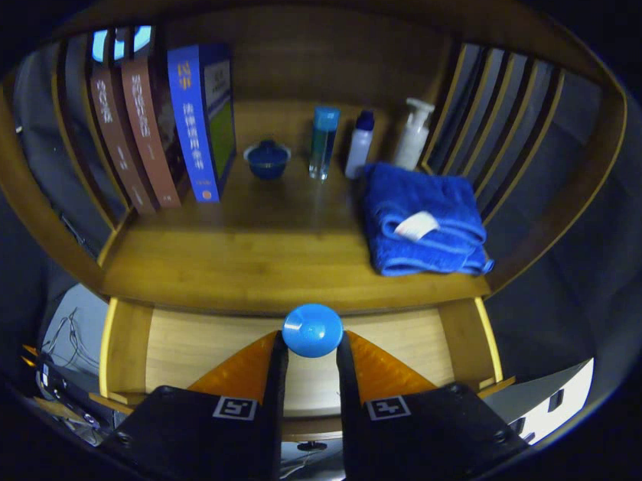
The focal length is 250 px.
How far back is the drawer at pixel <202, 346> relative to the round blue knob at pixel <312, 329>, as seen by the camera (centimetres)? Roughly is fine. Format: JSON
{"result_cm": 17}
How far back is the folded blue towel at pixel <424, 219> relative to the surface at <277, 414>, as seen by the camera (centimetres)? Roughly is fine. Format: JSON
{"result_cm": 21}
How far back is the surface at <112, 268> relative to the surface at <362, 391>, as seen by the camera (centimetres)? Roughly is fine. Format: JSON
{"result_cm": 17}
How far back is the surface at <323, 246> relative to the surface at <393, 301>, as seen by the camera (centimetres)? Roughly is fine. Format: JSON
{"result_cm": 5}
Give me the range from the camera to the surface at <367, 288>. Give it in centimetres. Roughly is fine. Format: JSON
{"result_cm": 28}
